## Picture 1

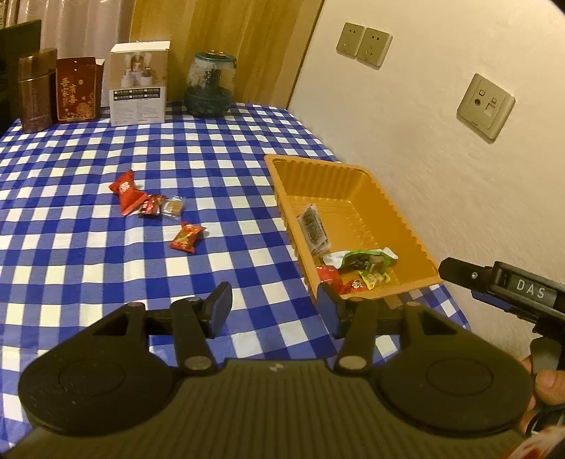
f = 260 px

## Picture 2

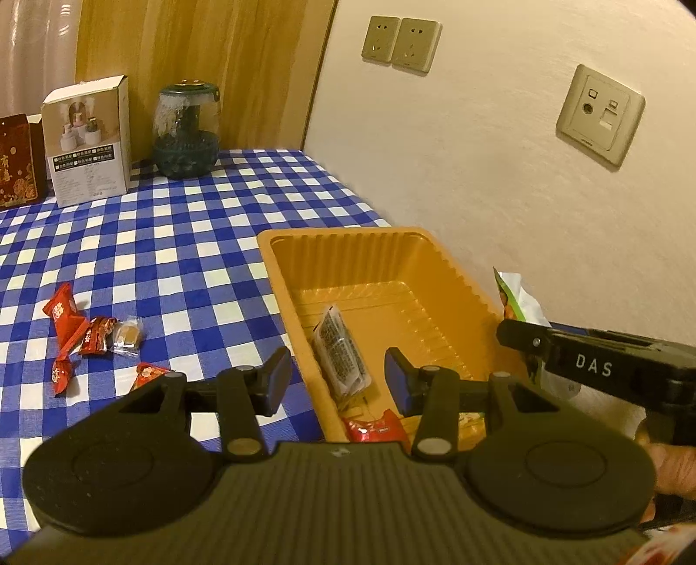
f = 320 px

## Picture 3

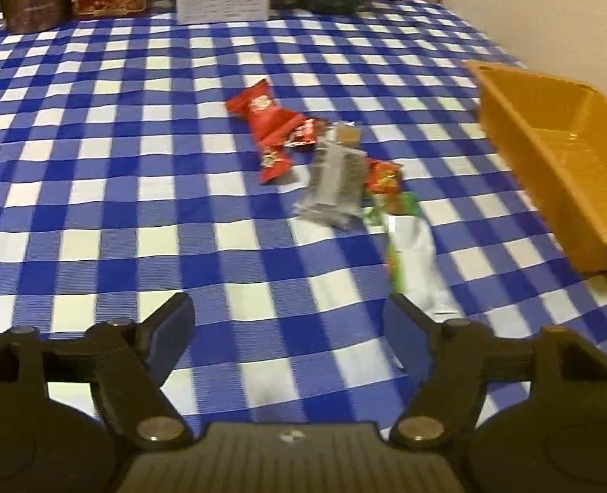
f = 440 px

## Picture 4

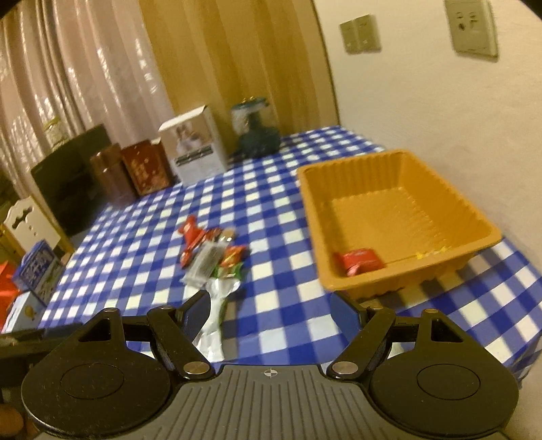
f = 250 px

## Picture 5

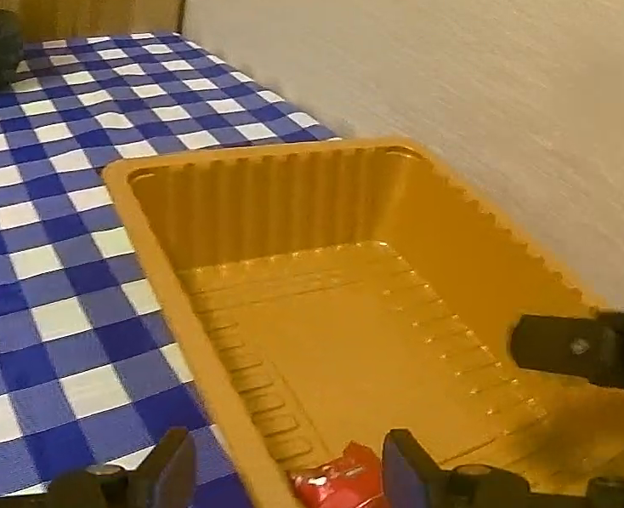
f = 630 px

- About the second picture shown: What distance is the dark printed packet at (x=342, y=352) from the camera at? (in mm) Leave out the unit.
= 261
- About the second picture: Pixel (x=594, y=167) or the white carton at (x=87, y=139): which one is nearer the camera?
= pixel (x=594, y=167)
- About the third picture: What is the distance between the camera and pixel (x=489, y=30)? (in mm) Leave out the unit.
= 673
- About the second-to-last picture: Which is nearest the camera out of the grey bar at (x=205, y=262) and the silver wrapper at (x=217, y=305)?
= silver wrapper
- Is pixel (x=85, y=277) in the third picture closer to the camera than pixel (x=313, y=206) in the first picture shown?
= yes
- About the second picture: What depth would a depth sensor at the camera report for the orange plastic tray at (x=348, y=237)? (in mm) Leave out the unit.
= 353
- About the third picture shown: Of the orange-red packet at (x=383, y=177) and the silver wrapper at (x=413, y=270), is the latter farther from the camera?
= no
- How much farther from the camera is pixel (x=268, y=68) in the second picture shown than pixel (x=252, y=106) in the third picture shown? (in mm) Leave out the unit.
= 170
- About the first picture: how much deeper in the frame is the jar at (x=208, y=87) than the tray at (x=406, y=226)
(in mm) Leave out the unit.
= 165
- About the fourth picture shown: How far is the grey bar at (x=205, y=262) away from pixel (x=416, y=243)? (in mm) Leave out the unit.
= 300
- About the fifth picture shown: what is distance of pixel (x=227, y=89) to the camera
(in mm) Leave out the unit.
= 607
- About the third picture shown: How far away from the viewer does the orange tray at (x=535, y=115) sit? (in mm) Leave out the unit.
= 460
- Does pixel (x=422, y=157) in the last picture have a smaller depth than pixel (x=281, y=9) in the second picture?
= yes
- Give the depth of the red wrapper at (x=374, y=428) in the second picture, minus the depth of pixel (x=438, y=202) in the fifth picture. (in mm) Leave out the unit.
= -184
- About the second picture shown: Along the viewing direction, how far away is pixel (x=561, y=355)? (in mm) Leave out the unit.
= 126
